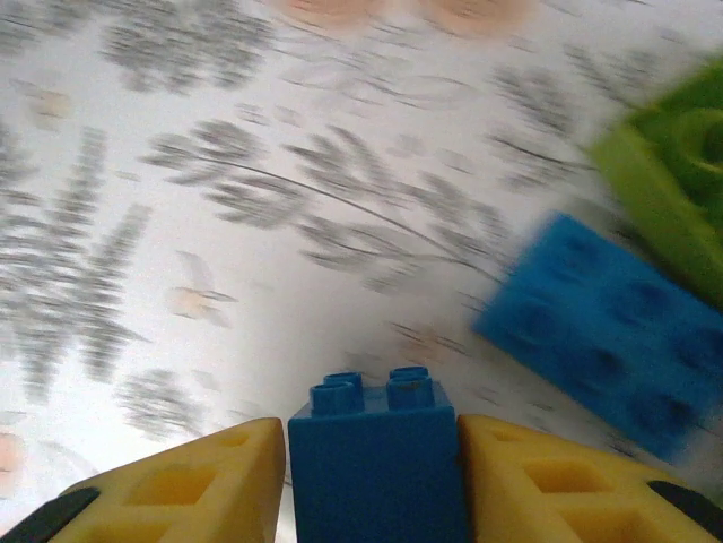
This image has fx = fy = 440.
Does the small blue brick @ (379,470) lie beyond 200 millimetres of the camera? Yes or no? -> No
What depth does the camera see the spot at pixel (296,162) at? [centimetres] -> 12.1 centimetres
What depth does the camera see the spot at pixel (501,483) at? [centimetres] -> 6.6 centimetres
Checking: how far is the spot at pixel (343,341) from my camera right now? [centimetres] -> 11.5 centimetres
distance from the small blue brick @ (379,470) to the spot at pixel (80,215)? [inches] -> 4.3 inches
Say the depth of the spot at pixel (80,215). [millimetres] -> 125 millimetres
